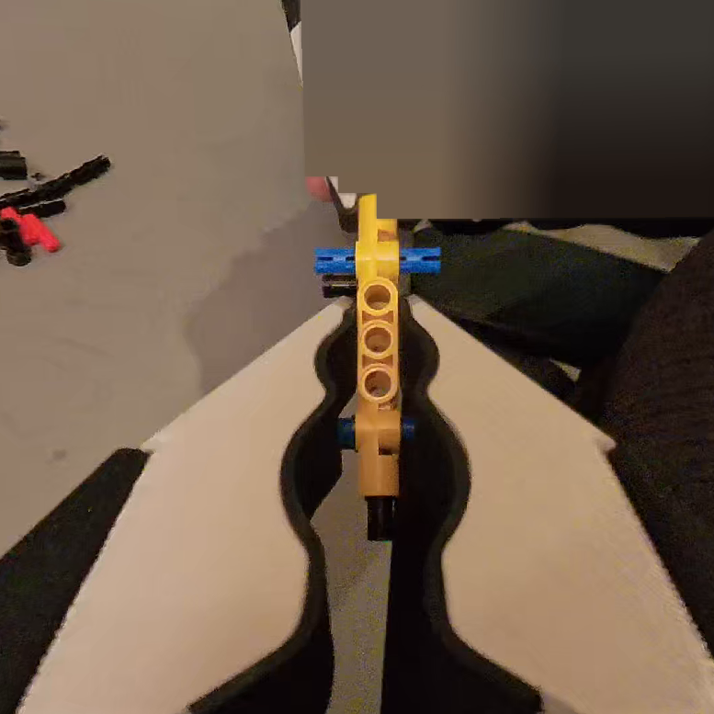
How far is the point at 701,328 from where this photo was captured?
24.4 centimetres

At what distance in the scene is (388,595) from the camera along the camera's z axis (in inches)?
8.11

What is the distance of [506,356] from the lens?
1.260 ft

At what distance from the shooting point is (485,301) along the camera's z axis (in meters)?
0.391

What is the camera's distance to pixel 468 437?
0.097 meters

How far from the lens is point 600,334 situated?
40.5 cm

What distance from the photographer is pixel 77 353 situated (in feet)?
0.748

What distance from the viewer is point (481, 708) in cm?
6.9
